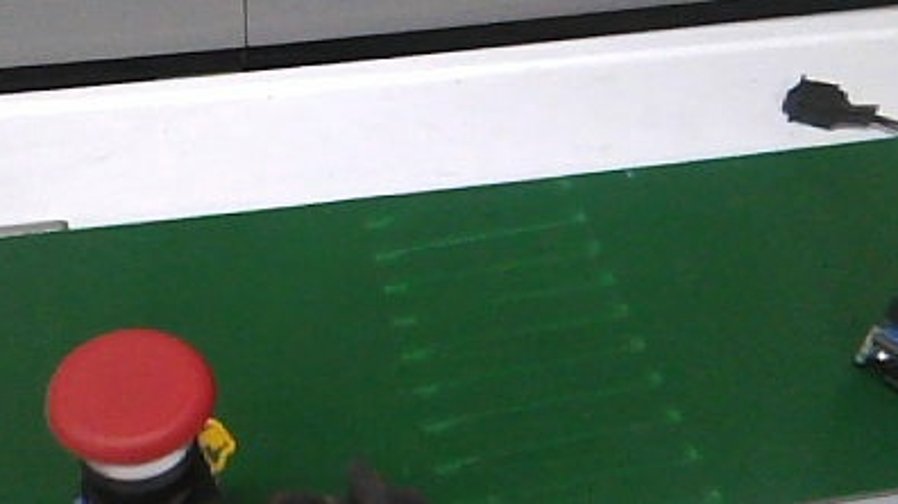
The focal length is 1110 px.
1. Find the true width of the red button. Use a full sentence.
Measured across, the red button comes to 1.6 inches.
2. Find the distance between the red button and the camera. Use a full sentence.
The camera is separated from the red button by 10.5 inches.
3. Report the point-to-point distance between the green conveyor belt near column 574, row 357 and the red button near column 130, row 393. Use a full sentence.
The estimated distance from the red button near column 130, row 393 to the green conveyor belt near column 574, row 357 is 6.1 inches.
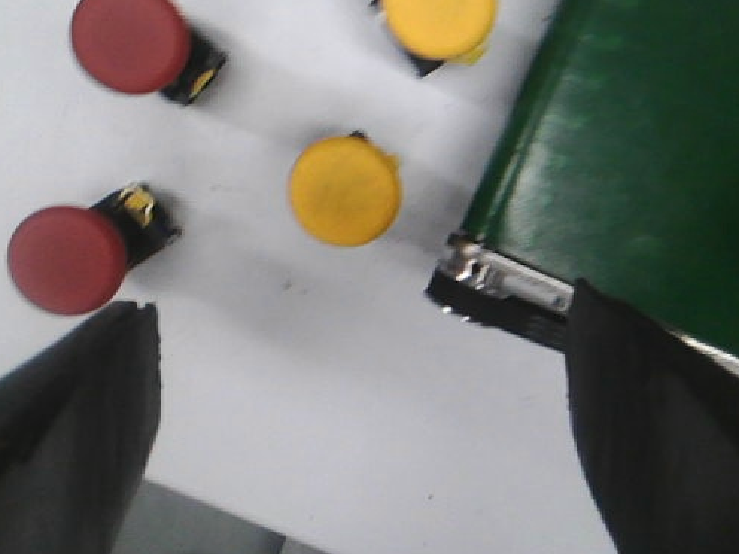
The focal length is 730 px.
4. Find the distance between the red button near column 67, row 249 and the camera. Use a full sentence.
The camera is separated from the red button near column 67, row 249 by 9.5 inches.
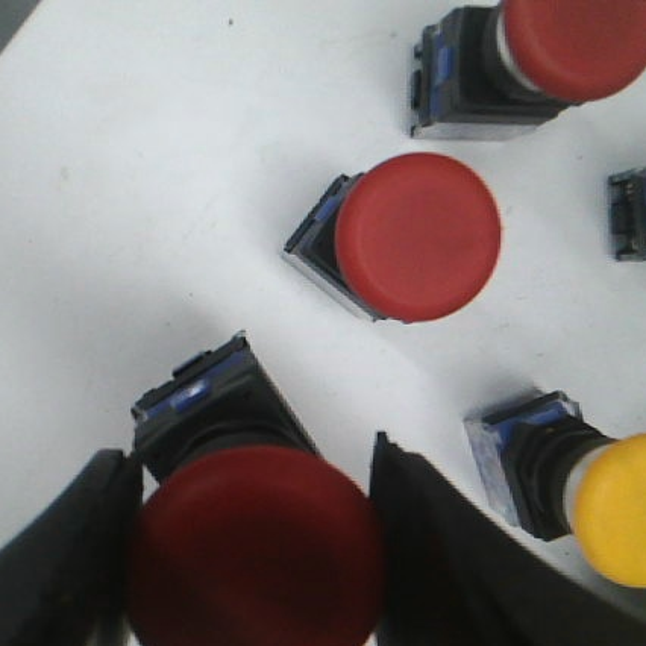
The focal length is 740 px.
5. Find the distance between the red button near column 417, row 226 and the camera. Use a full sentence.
The camera is separated from the red button near column 417, row 226 by 6.7 inches.
